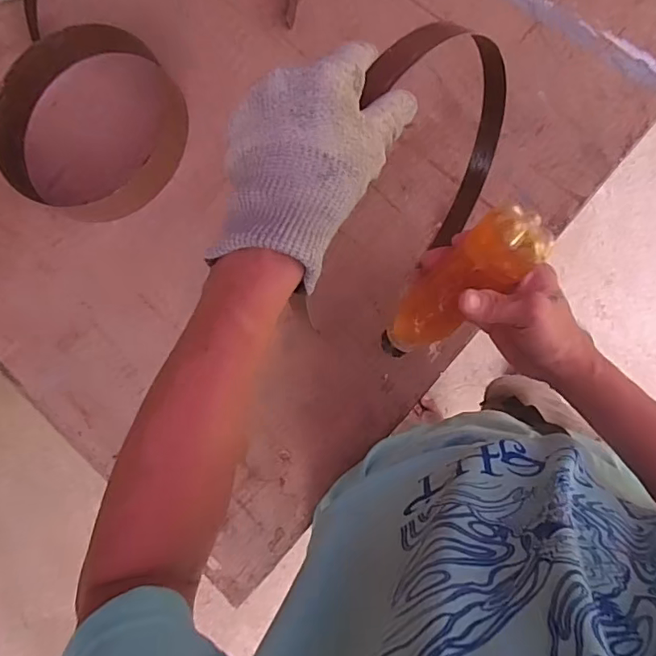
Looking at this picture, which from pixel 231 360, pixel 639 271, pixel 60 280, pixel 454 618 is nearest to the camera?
pixel 454 618

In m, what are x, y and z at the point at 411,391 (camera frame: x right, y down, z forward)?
(0.094, 0.069, 0.560)

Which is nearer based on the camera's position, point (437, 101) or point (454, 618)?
point (454, 618)

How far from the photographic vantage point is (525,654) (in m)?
0.207

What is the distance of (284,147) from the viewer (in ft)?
0.865

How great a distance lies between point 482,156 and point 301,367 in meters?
0.296

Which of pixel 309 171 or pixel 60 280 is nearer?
pixel 309 171

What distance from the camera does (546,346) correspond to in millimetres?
382

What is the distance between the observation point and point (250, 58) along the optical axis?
0.613 metres

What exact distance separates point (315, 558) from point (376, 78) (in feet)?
1.043

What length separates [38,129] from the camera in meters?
0.635

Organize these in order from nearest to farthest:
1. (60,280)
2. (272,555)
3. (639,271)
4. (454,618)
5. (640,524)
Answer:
(454,618)
(640,524)
(272,555)
(60,280)
(639,271)

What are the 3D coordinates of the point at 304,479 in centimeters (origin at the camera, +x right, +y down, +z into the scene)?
(-2.5, 16.7, 56.9)

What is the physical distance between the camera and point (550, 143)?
0.555 metres

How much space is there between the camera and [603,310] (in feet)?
4.168

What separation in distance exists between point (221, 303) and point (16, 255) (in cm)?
47.8

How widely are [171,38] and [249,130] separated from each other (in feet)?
1.512

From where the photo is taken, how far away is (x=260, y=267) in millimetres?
273

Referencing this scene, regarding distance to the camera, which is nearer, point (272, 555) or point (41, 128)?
point (272, 555)

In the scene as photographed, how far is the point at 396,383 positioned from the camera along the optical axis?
21.96 inches

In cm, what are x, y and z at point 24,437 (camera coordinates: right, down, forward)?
(-90.6, 32.5, 159.3)

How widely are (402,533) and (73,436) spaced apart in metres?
0.431

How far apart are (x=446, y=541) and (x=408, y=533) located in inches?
2.56
